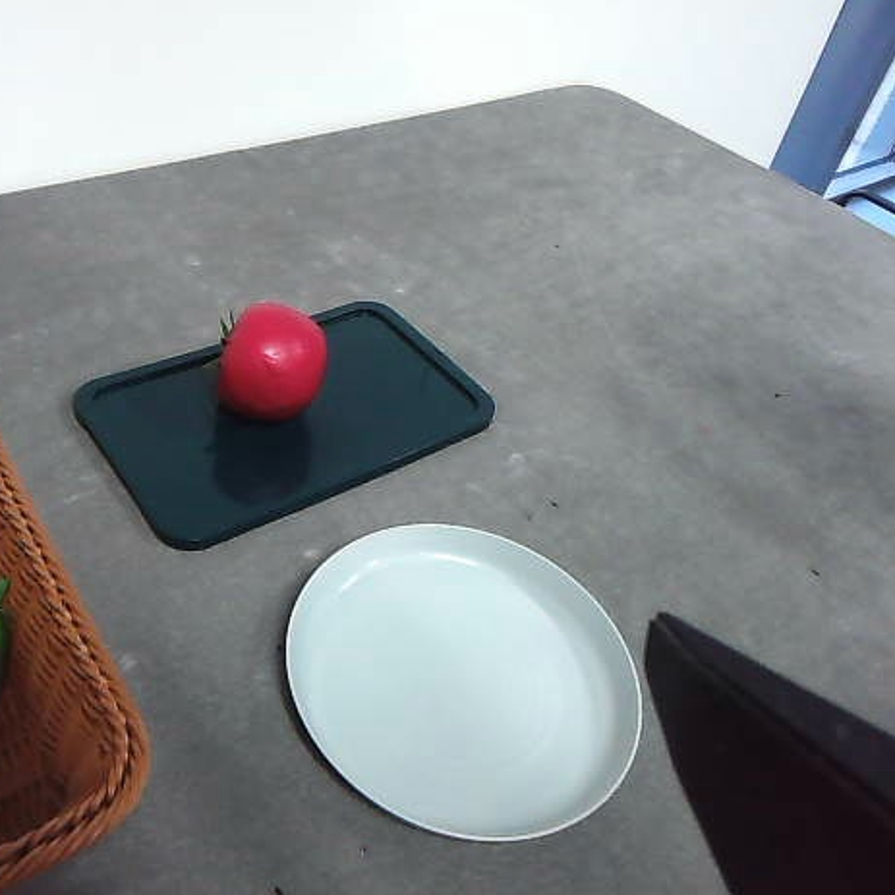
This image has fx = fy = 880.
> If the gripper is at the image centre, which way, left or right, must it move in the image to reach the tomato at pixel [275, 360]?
Left.
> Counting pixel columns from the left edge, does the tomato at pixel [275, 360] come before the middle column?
Yes.
